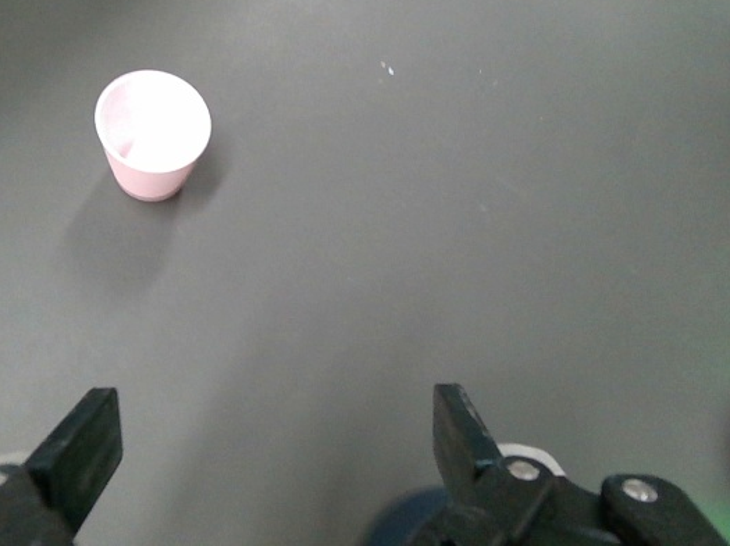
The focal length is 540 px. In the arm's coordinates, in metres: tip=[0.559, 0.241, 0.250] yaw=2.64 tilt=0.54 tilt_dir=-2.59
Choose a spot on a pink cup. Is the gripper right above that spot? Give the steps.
Pink cup: at (152, 118)
Where the gripper would land: (203, 426)
Offset right in the picture: about -0.055 m
Offset up in the picture: about 0.219 m
Picture right, in the arm's axes = (cos(yaw), sin(yaw)) = (cos(2.64), sin(2.64)) = (-0.877, 0.481)
Picture up, in the arm's axes = (-sin(yaw), cos(yaw)) = (-0.481, -0.877)
Move = offset right * picture right + offset up * picture up = -0.055 * (-0.877, 0.481) + 0.219 * (-0.481, -0.877) = (-0.057, -0.219) m
Goal = tip + move = (0.559, 0.241) + (-0.057, -0.219) = (0.502, 0.022) m
Distance to move = sqrt((-0.057)^2 + (-0.219)^2) = 0.226 m
Lined up (within 0.02 m)? 0.226 >= 0.02, so no
